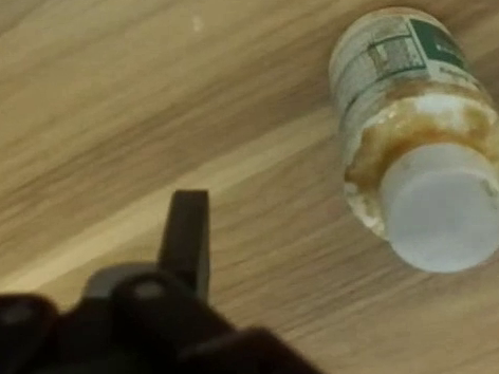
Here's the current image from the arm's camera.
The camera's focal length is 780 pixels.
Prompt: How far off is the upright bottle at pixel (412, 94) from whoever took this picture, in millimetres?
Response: 178

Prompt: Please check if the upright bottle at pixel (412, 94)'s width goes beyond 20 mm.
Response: Yes

